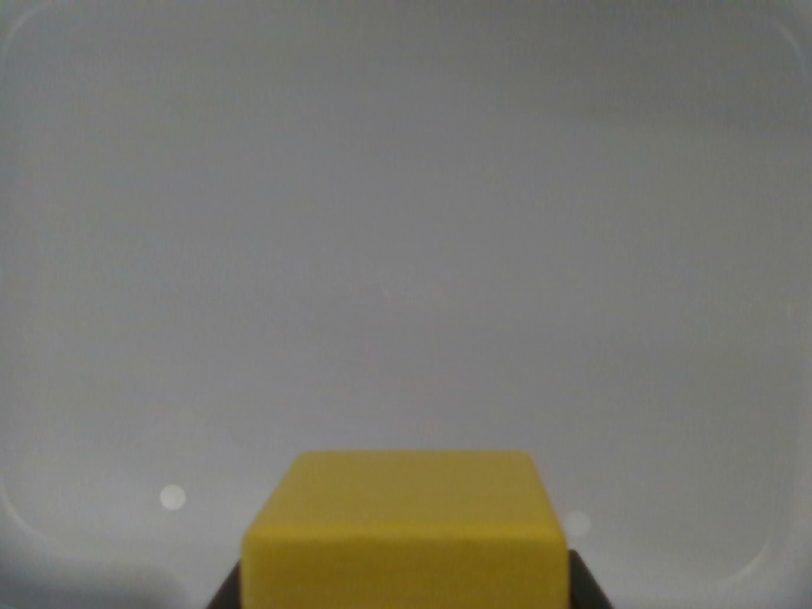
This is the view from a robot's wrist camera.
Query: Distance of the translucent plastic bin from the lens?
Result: around 46.9 cm
